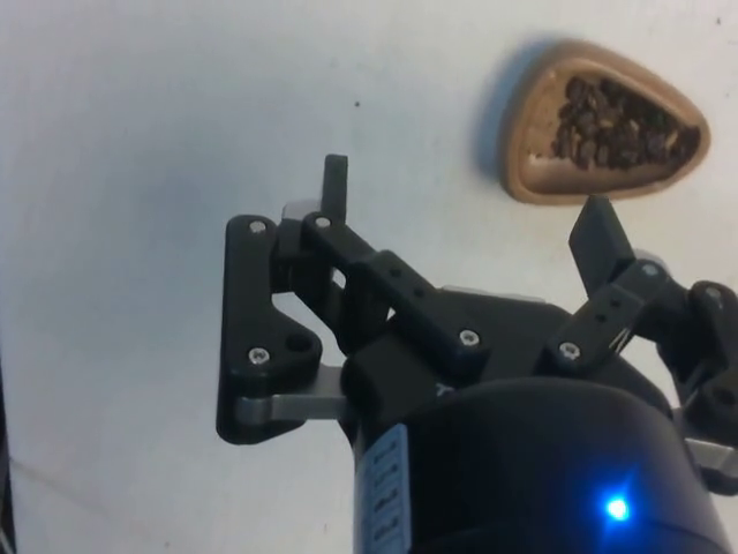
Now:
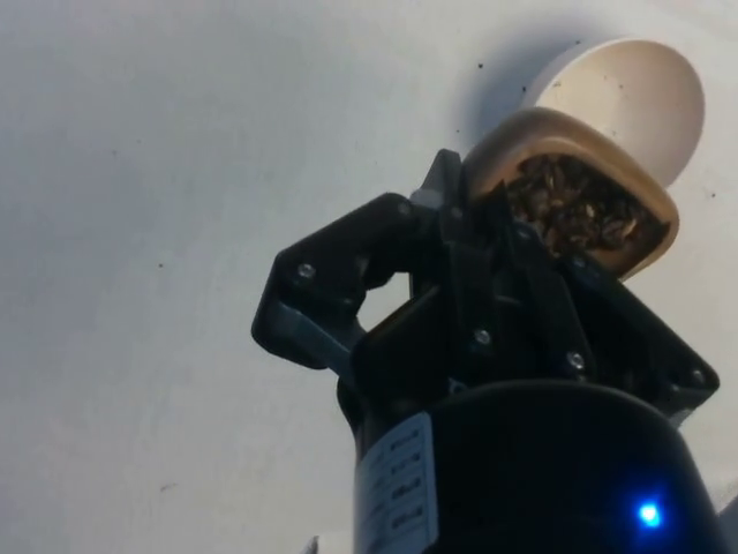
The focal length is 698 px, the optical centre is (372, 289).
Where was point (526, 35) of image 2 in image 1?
out of view
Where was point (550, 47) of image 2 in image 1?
out of view
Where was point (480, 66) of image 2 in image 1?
out of view
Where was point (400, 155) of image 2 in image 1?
out of view
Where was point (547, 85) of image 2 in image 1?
out of view
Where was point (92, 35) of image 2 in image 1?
out of view
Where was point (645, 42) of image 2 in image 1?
out of view
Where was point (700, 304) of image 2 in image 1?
out of view
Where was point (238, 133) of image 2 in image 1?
out of view
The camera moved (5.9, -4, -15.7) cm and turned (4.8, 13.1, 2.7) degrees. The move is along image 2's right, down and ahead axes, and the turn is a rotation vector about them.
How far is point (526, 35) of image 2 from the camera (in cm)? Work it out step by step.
Same point in image 1: out of view, so can't triangulate
Depth ≈ 44.4 cm
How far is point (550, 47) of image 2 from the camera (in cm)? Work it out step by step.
Same point in image 1: out of view, so can't triangulate
Depth ≈ 45.2 cm
